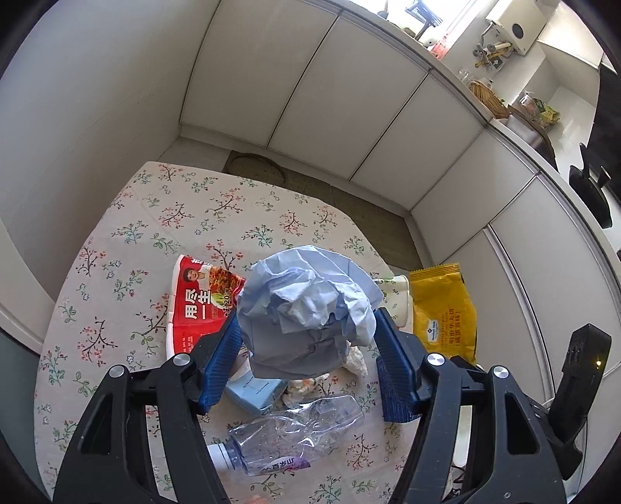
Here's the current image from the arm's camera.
> If the gripper were lined up over the yellow wrapper but meant to reach the tissue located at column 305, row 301, which way should it shift in the image, right or left?
Left
> To carry the tissue over to the yellow wrapper, should the arm head toward the left side of the frame?
No
